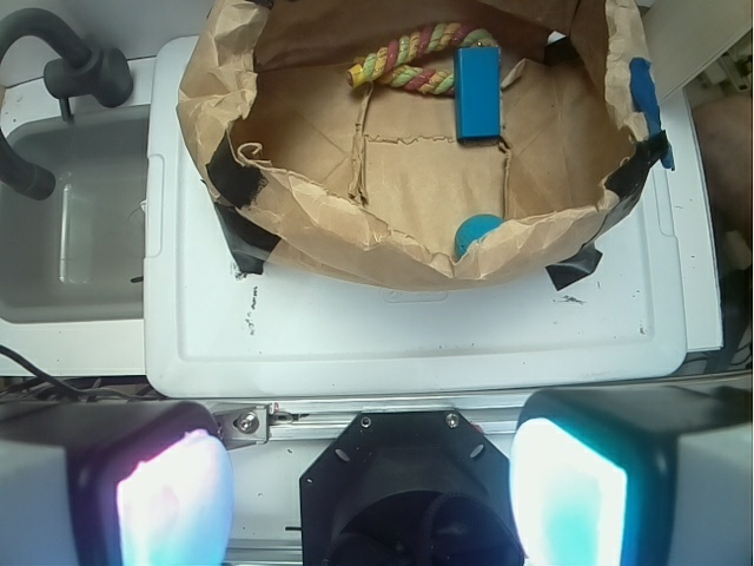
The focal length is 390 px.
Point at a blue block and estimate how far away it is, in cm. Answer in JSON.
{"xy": [477, 64], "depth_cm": 26.5}
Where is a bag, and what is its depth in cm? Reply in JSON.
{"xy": [336, 179], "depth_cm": 29.0}
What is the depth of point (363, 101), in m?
0.291
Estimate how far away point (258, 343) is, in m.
0.285
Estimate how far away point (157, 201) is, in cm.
29.8
